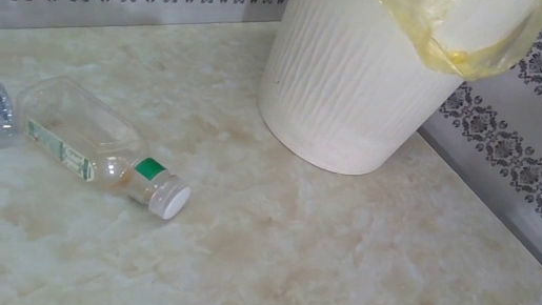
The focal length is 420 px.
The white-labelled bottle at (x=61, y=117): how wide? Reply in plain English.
Maybe 6.6 centimetres.

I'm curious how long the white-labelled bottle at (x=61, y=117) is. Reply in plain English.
About 17.0 centimetres.

